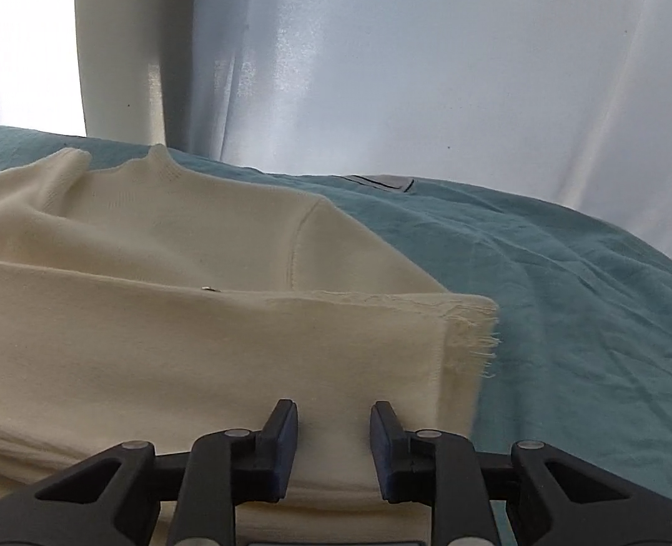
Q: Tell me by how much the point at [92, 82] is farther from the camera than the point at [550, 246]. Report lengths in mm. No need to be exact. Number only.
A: 73
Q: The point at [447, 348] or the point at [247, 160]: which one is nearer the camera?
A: point at [447, 348]
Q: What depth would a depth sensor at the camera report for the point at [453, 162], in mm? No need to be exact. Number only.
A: 414
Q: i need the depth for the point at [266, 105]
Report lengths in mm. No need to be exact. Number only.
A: 407
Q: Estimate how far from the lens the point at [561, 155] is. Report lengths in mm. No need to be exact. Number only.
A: 381
